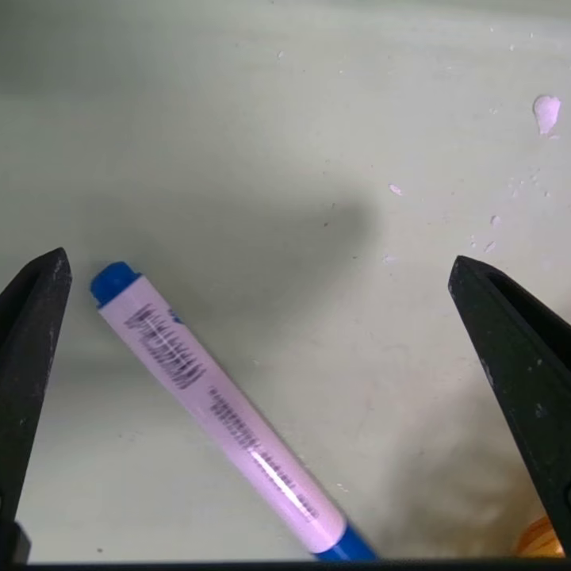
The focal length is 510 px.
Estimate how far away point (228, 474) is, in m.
0.165
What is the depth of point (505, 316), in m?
0.098
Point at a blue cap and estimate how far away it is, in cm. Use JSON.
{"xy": [118, 276], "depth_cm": 15.3}
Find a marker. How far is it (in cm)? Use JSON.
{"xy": [136, 312], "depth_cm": 15.5}
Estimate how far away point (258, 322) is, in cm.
16.0
